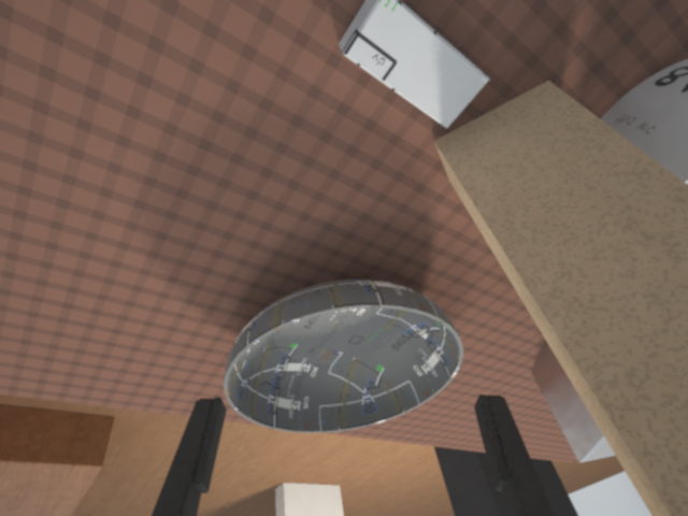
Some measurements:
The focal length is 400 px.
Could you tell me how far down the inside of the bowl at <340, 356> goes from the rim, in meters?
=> 0.038
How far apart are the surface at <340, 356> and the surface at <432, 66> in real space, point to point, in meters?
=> 0.208
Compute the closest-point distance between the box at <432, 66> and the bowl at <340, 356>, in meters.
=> 0.084
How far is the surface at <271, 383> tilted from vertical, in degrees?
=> 44
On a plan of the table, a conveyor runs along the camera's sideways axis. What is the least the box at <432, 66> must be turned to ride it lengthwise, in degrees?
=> 35
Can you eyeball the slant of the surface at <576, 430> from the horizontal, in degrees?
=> 90
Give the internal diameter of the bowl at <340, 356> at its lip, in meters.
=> 0.140
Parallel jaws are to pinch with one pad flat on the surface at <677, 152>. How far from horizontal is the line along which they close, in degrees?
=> 2
